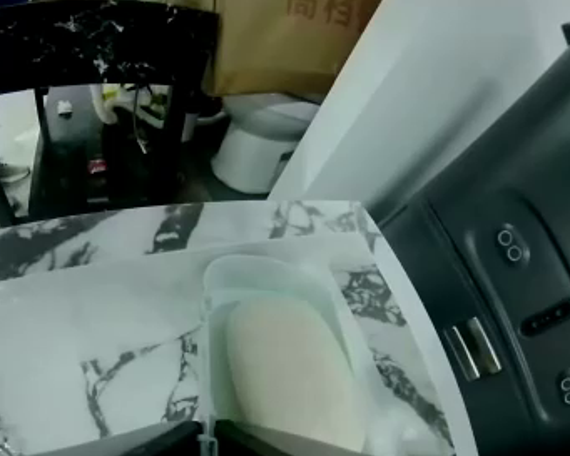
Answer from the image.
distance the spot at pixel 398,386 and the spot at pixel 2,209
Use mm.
799
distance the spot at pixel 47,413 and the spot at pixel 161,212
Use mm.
216
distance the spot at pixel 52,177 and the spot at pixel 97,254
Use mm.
783
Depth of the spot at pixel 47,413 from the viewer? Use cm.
11.5
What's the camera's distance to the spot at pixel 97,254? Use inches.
3.4
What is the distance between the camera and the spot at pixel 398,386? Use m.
0.155
